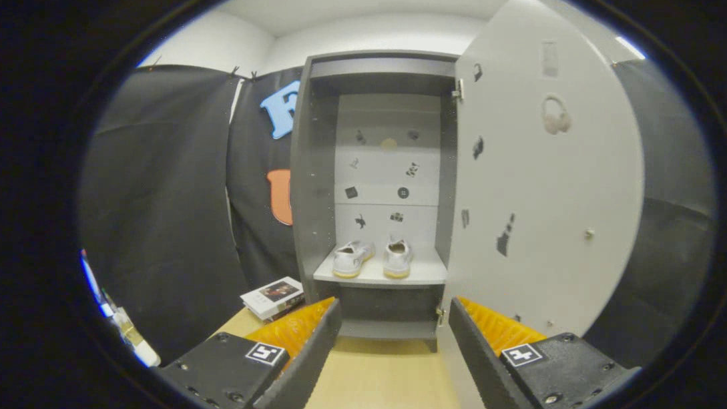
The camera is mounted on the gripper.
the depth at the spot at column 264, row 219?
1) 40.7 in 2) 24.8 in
1
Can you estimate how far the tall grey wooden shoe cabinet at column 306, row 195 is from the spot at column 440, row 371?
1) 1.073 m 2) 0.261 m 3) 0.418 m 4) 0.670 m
4
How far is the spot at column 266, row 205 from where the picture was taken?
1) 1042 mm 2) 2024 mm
1
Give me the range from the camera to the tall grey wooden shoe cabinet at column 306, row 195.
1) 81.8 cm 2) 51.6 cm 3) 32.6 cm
2
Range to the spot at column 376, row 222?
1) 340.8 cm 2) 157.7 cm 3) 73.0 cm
3
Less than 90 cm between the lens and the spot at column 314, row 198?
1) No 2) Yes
2
